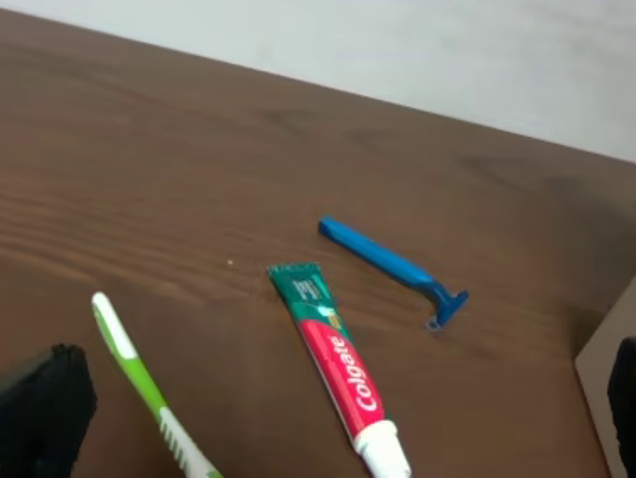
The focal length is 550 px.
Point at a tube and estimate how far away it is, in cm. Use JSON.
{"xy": [297, 277], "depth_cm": 33.4}
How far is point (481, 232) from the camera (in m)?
0.451
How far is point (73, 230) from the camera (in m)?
0.338
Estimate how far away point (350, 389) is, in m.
0.272
